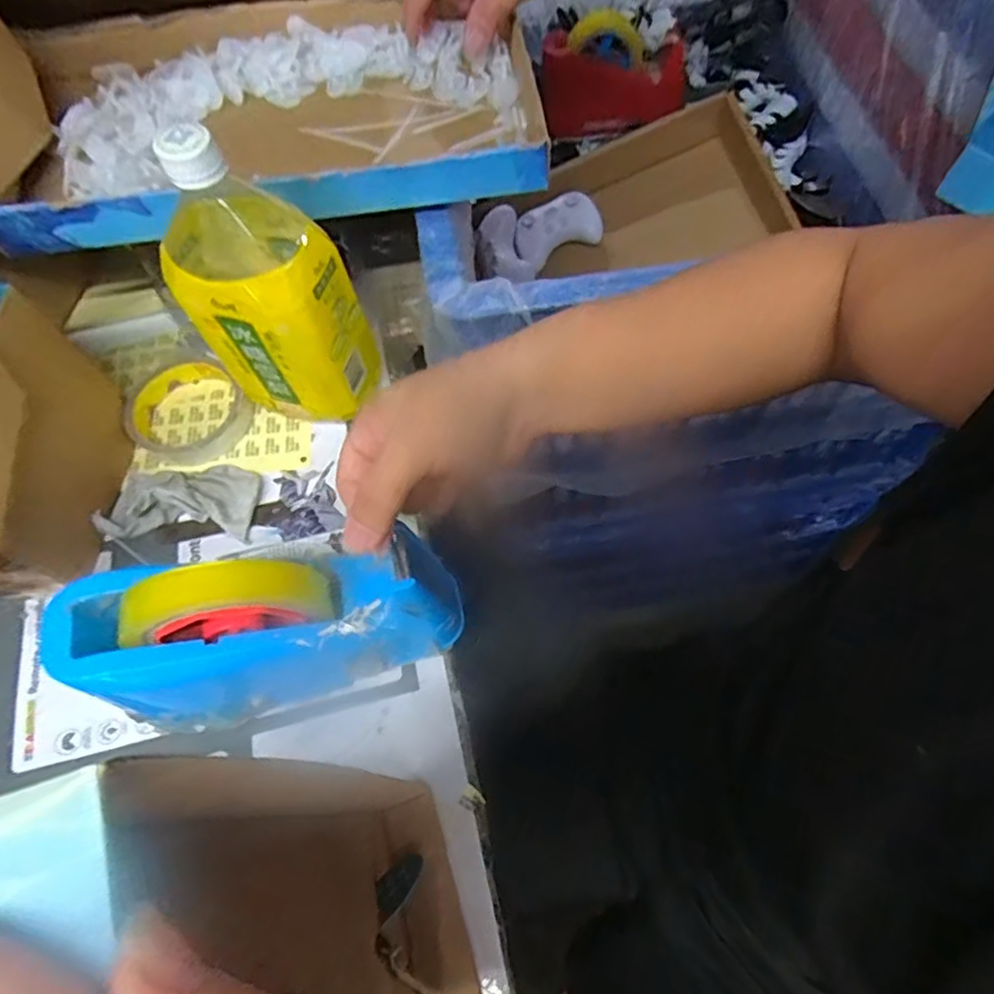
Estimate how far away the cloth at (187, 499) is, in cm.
43.8
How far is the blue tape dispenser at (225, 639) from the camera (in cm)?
35.3
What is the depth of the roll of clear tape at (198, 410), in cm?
46.7
